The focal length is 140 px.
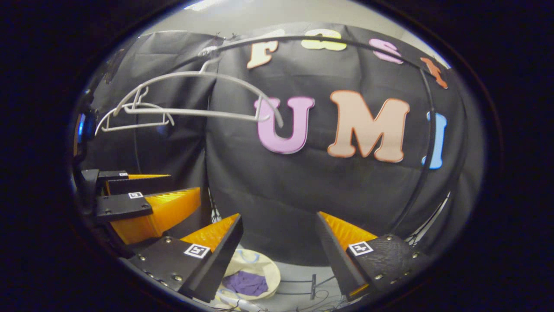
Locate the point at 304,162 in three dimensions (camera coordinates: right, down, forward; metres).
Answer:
(0.118, 0.016, 0.594)

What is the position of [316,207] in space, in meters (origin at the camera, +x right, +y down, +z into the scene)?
(0.176, 0.250, 0.578)

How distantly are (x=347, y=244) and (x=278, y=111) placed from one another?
2.081ft

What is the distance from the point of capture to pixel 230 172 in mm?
716

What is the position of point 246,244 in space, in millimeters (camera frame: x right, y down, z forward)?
(-214, 642, 745)

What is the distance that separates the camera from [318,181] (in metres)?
0.57

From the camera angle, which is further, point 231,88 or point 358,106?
point 231,88

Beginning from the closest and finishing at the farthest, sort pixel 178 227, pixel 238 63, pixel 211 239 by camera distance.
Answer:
pixel 211 239, pixel 178 227, pixel 238 63

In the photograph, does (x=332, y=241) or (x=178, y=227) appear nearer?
(x=332, y=241)

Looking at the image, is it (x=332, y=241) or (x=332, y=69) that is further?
(x=332, y=69)

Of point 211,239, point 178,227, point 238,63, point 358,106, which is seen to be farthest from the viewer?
point 238,63

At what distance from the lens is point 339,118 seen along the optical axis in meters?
0.48

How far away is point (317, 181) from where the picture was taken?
576mm

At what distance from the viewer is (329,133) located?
0.53 metres

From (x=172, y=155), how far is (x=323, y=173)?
0.74 meters

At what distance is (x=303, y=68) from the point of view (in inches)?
20.06

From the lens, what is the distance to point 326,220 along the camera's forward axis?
128 millimetres

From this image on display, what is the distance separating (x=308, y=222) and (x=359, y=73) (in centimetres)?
80.8

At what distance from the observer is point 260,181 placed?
2.167 ft

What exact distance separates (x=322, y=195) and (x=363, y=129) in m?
0.36

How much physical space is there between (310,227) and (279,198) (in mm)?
230

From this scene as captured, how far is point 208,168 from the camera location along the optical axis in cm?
77.3

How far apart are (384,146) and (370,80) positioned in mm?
327
